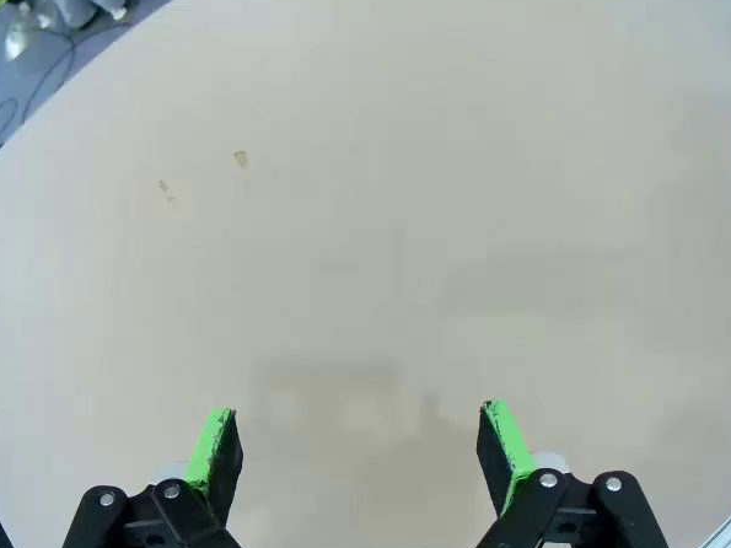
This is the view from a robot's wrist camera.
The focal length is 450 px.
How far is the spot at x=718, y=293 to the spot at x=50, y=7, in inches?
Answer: About 102.4 in.
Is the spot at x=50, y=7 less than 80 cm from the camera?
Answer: No.
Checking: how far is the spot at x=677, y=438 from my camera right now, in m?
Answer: About 0.216 m.
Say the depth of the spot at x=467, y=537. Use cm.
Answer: About 22.3 cm.
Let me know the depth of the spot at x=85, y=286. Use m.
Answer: About 0.275 m.
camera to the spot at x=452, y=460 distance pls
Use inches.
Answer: About 9.1 in.
